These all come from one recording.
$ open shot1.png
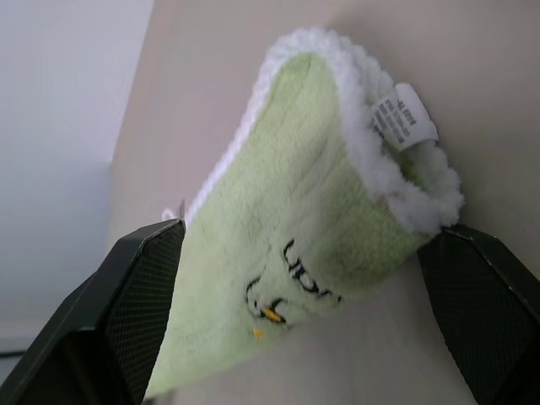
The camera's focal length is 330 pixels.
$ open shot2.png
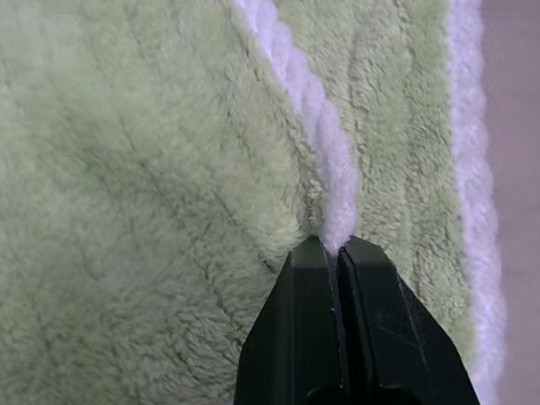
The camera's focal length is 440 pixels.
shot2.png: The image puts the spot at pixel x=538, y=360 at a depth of 9cm.
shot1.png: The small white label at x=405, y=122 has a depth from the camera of 8cm.
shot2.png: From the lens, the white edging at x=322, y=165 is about 10cm away.
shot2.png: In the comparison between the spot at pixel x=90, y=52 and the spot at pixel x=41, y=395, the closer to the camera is the spot at pixel x=41, y=395.
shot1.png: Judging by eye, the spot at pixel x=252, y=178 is 14cm from the camera.
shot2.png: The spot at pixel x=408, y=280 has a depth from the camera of 9cm.
